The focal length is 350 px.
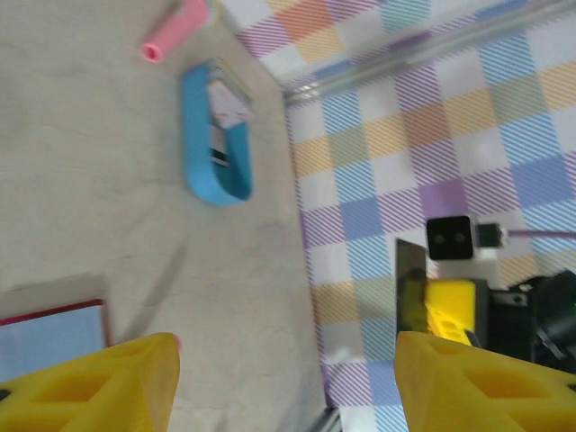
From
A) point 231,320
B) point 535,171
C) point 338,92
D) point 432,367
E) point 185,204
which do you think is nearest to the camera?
point 432,367

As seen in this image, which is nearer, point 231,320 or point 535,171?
point 231,320

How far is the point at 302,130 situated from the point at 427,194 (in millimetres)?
342

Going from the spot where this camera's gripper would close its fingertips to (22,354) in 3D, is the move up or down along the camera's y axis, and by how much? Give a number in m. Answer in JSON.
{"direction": "down", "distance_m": 0.051}

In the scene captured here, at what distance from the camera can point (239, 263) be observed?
508 mm

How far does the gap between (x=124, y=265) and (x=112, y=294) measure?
2.9 cm

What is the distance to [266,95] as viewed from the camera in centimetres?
74.8

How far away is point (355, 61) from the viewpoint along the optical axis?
81.8cm

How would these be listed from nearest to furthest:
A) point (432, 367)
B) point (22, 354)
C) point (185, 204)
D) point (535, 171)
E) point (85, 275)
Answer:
point (432, 367) → point (22, 354) → point (85, 275) → point (185, 204) → point (535, 171)

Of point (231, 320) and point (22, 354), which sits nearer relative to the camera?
point (22, 354)

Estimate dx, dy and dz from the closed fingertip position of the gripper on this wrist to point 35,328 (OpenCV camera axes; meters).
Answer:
(-0.166, 0.039, 0.141)

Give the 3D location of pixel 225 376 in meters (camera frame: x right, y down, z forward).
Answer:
(-0.069, 0.191, 0.422)

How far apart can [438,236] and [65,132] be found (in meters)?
0.337

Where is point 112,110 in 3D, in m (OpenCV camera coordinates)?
(-0.166, -0.105, 0.343)

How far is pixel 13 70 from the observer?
261 millimetres

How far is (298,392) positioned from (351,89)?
2.211ft

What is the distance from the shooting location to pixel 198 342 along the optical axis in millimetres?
390

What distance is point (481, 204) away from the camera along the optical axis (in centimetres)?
71.1

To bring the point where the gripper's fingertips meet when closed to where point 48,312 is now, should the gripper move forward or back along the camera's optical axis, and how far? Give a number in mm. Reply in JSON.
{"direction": "forward", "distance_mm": 155}

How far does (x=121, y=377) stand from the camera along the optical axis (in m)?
0.067

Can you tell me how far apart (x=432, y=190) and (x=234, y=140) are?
46.0cm

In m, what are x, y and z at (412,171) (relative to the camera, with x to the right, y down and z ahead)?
(0.285, -0.101, 0.775)

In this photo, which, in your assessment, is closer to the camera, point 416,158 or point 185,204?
point 185,204

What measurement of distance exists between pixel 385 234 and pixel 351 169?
0.171 m

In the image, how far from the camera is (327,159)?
858 millimetres

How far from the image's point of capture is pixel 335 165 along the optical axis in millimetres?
847

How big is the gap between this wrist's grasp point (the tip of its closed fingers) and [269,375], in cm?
47.2
